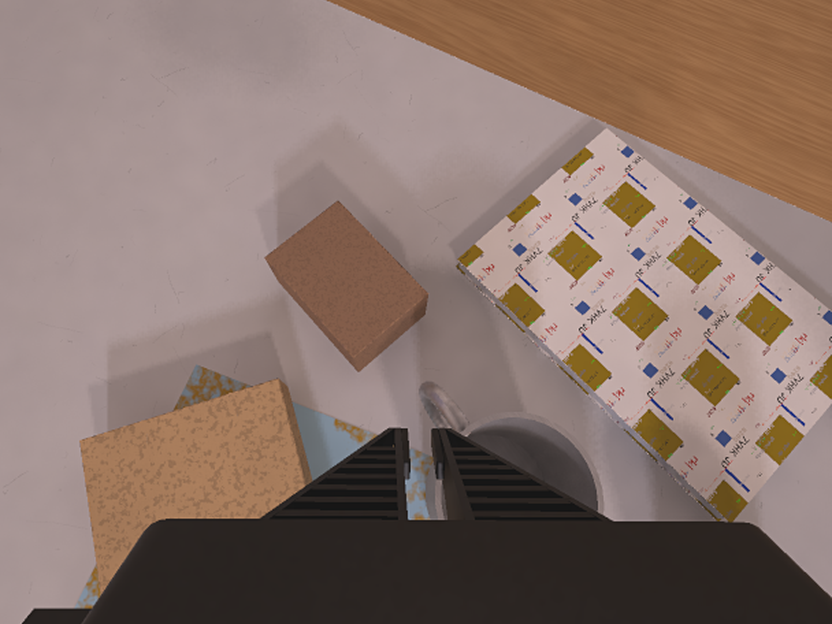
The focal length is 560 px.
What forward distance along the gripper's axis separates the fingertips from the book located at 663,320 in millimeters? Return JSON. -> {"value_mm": 230}
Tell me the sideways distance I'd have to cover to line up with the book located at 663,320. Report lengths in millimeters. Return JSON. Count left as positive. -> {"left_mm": -185}
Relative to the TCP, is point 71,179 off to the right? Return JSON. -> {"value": false}
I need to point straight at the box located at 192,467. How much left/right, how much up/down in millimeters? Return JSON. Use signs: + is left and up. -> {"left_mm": 130, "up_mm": -104}
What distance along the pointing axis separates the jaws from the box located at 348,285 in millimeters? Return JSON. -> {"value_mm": 213}
